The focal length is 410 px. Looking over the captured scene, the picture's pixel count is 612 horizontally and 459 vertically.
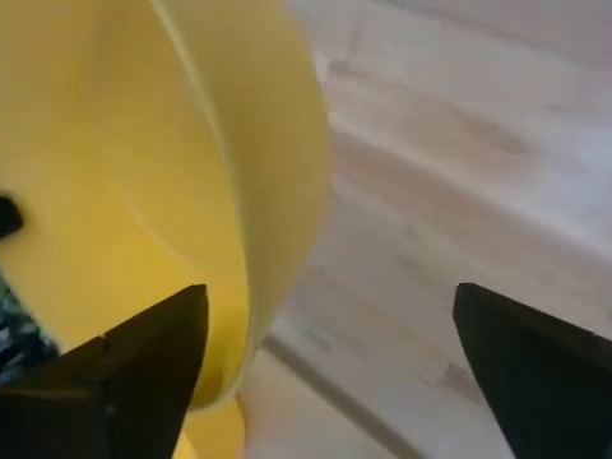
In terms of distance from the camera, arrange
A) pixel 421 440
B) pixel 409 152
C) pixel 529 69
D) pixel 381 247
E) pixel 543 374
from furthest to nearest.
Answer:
pixel 421 440 > pixel 381 247 > pixel 409 152 > pixel 529 69 > pixel 543 374

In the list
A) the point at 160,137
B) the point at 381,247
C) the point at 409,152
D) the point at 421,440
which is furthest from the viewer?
the point at 421,440

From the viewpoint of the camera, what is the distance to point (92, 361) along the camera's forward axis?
0.211 feet

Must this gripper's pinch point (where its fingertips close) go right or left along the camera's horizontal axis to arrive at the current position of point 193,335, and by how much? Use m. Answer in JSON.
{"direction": "left", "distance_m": 0.034}

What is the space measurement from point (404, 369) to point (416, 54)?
0.835ft

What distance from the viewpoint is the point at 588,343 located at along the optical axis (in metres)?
0.073

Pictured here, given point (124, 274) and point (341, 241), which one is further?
point (341, 241)

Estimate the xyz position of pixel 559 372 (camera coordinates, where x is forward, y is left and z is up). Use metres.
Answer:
(0.072, -0.044, -0.025)

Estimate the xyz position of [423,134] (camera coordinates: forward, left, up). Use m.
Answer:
(0.282, -0.080, 0.065)

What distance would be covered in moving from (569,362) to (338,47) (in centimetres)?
27.7

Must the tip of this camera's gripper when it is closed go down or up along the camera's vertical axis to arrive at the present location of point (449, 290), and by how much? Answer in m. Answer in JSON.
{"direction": "down", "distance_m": 0.025}

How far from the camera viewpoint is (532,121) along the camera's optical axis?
0.241 metres

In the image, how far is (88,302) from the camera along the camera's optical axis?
0.147m

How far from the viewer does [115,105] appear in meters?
0.137

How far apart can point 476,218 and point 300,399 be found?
16.5 centimetres

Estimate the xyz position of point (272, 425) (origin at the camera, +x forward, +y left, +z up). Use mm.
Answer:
(241, 20, -115)

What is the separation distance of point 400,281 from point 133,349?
28.6 cm

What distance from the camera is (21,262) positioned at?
0.452 ft

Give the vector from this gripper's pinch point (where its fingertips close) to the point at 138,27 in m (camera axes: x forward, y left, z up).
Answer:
(0.014, 0.059, 0.081)

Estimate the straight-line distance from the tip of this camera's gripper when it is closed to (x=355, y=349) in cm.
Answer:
29.9

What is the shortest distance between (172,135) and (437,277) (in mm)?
239

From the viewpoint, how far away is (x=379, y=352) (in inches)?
14.71

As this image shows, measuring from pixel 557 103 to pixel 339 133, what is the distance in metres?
0.146

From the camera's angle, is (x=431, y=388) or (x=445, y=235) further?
(x=431, y=388)

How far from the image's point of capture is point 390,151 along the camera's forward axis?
301 millimetres

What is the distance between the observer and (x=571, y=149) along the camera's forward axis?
0.234 meters
